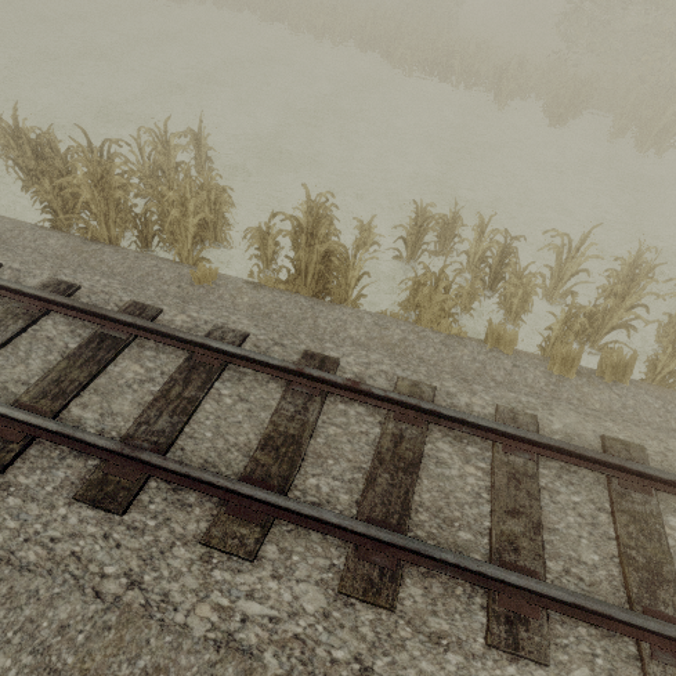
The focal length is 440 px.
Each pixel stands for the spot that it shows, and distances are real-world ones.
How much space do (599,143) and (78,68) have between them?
20494 mm

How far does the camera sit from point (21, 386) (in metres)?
4.89

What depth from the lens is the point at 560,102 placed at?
56.9 feet

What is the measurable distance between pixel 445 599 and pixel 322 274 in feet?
16.0

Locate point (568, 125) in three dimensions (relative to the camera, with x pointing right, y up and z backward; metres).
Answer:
(9.66, 8.90, -17.87)

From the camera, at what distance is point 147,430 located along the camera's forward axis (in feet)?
15.0

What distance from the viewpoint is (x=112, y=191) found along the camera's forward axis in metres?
7.36

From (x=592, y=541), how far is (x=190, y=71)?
859 inches

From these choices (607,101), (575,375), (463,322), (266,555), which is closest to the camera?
(266,555)

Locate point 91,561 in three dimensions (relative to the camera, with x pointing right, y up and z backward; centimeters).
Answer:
(-200, -183, -375)

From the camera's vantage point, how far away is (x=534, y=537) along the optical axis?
4.07 m

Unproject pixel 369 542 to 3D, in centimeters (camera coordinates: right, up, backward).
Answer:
(29, -179, -390)

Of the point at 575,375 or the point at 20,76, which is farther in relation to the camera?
the point at 20,76

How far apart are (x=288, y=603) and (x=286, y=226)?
8071mm

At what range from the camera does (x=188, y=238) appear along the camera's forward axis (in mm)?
7517

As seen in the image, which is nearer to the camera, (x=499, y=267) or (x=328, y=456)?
(x=328, y=456)

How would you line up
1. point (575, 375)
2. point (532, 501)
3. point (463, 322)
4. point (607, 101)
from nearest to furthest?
1. point (532, 501)
2. point (575, 375)
3. point (463, 322)
4. point (607, 101)

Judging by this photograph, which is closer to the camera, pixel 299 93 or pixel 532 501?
pixel 532 501

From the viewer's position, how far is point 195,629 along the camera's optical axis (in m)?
3.53

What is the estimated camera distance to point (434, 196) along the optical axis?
12.0 meters

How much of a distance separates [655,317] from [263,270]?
801cm

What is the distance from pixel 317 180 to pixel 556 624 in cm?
1102

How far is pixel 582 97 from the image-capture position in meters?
16.0
